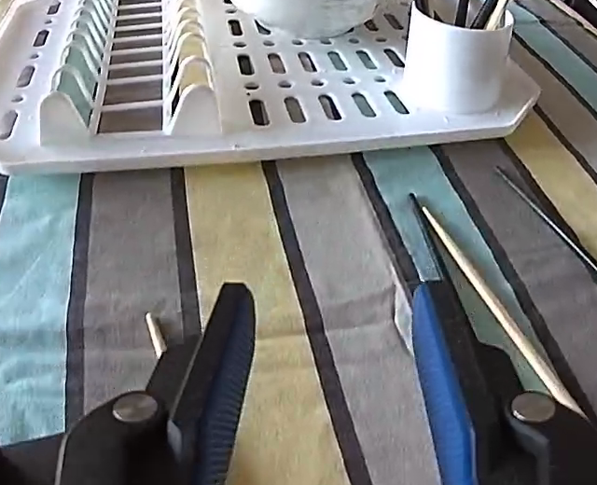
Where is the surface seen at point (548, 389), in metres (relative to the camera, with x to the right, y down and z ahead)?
(0.105, 0.067, 0.226)

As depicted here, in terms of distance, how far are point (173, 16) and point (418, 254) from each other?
10.47 inches

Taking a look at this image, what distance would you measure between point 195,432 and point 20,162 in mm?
252

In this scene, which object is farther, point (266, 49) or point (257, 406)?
point (266, 49)

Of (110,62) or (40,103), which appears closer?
(40,103)

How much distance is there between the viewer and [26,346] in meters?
0.225

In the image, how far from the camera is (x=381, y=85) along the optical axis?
0.379 m

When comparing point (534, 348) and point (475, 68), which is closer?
point (534, 348)

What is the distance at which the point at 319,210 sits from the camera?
0.298 meters

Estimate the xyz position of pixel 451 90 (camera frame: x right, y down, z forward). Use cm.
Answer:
(9.6, -9.4, 34.2)

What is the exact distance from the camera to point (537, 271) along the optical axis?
275mm

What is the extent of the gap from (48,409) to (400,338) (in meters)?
0.150

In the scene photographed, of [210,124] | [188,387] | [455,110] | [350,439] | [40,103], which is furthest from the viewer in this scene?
[455,110]

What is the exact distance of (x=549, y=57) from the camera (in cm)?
45.4

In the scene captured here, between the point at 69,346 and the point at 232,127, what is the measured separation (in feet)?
0.539

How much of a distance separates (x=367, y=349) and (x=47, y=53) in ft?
1.034

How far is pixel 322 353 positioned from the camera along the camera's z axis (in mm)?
238

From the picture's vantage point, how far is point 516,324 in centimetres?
24.8

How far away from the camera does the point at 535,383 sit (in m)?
0.229

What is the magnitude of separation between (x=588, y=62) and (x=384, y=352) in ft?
1.232

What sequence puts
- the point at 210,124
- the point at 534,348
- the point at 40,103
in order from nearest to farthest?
the point at 534,348
the point at 40,103
the point at 210,124

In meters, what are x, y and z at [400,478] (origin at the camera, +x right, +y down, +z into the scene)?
(0.036, 0.089, 0.199)

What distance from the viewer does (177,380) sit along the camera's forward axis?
0.301 feet
